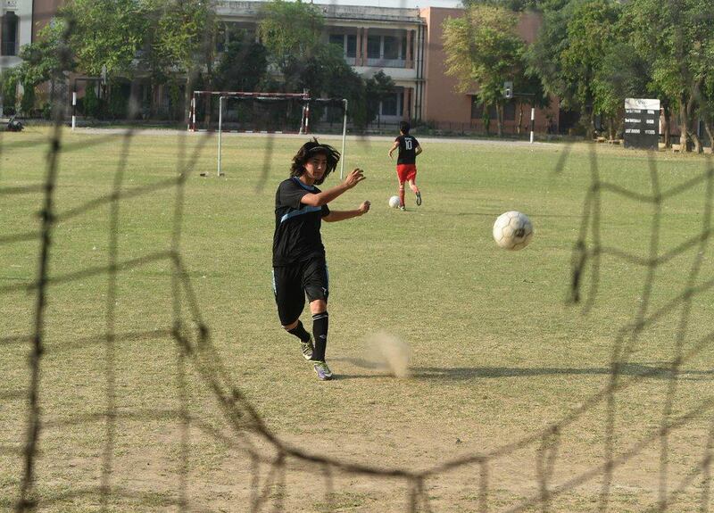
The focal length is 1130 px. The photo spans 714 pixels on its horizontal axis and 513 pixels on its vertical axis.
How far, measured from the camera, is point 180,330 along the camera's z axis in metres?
8.86

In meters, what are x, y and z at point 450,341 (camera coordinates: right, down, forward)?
(0.72, 0.65, 8.70)

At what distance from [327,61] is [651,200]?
523cm

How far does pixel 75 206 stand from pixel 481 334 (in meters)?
11.9

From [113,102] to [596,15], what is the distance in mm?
9128

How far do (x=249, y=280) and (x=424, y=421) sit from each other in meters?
5.25

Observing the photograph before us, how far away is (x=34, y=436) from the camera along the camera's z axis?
4660 millimetres

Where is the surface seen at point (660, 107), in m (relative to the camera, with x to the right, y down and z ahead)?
(9.74, -4.78, 36.16)

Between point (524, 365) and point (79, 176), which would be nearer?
point (524, 365)

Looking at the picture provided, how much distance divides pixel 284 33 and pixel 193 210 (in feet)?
39.3

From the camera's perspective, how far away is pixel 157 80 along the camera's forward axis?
246 inches

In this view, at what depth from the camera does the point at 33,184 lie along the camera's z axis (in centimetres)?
2311

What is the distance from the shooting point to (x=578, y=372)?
25.4 ft

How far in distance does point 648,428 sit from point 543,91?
4.00 metres

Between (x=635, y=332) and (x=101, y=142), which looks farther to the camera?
(x=635, y=332)

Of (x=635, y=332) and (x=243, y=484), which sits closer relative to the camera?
(x=243, y=484)

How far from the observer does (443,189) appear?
83.5 ft

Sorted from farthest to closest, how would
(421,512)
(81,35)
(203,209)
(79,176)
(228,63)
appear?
(79,176), (203,209), (228,63), (81,35), (421,512)

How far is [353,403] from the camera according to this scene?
684 centimetres

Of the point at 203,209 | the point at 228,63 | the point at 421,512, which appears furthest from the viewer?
the point at 203,209

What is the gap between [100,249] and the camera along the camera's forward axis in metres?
13.6

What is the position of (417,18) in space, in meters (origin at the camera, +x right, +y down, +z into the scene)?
(0.48, -1.91, 9.03)

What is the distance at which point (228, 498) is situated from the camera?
5.03 meters
